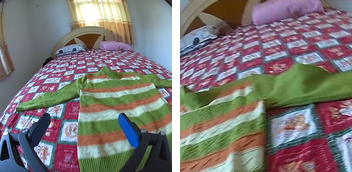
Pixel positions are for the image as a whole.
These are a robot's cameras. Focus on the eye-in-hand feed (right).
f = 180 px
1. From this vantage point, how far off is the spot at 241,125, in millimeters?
338 millimeters
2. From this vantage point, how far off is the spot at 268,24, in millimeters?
1361 millimeters
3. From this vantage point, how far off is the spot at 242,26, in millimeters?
1757 millimeters
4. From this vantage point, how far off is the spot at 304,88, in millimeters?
372 millimeters
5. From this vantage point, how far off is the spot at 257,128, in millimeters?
309 millimeters
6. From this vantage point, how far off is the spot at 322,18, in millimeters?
1148 millimeters
